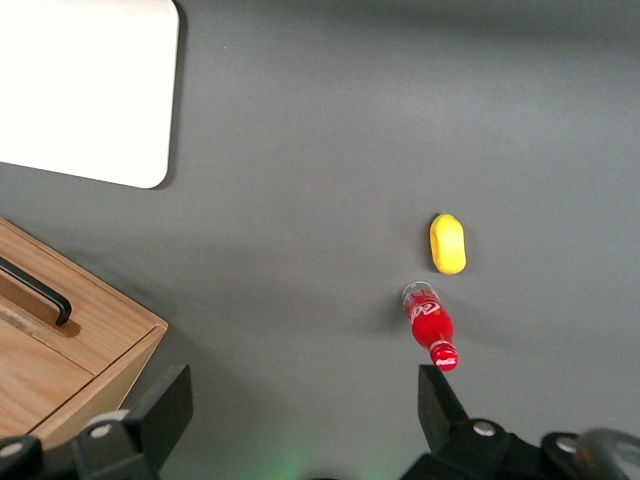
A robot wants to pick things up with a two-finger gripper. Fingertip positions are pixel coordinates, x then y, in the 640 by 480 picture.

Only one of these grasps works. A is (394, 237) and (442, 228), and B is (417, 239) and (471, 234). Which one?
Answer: B

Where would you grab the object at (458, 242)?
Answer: [[424, 244], [465, 240]]

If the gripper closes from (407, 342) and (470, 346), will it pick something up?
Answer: Yes

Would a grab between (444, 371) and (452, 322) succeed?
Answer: Yes

